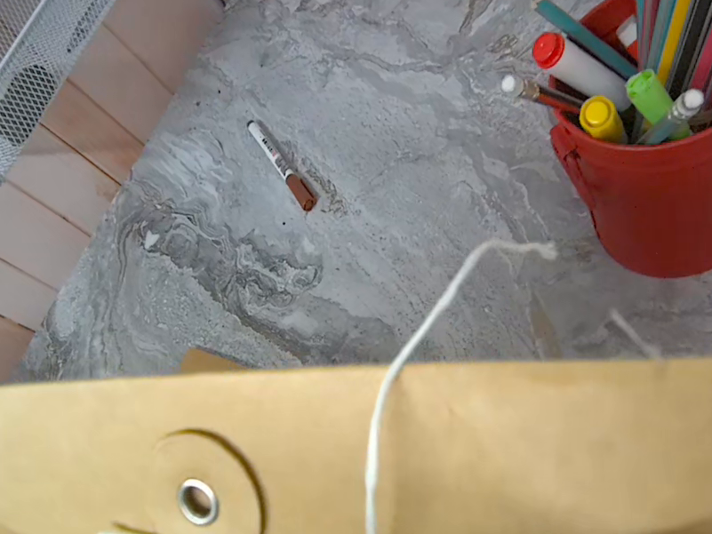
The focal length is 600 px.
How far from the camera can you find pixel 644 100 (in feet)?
0.789

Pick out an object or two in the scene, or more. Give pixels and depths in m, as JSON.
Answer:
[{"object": "file bag", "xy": [581, 474], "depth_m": 0.075}]

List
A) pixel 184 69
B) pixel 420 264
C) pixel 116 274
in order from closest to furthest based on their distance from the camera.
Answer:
pixel 420 264 < pixel 116 274 < pixel 184 69

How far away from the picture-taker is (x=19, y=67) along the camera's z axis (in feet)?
1.788

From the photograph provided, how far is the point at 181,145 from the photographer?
0.666 metres

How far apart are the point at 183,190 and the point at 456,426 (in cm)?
58.5

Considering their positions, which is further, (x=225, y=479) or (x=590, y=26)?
(x=590, y=26)

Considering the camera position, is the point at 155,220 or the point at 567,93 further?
the point at 155,220

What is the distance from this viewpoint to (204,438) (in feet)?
0.313

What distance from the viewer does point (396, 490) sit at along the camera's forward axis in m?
0.086

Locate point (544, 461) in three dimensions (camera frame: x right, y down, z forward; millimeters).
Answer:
(25, 24, 76)

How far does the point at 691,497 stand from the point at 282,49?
2.096 ft

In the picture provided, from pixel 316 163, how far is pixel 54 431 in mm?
447

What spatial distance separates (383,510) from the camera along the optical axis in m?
0.088

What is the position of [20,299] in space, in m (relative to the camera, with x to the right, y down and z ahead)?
(-0.355, 0.035, 0.651)

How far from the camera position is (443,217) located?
44.0cm

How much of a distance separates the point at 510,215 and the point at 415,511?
1.133 ft

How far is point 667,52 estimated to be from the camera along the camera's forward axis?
10.33 inches
